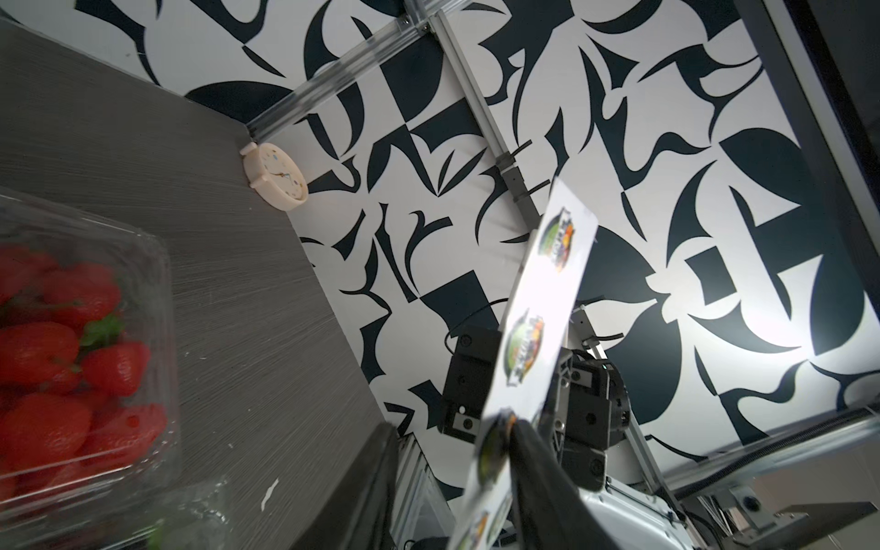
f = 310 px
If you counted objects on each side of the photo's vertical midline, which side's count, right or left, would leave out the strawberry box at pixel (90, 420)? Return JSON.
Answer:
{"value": "right"}
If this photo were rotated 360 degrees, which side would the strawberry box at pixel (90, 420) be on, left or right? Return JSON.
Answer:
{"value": "left"}
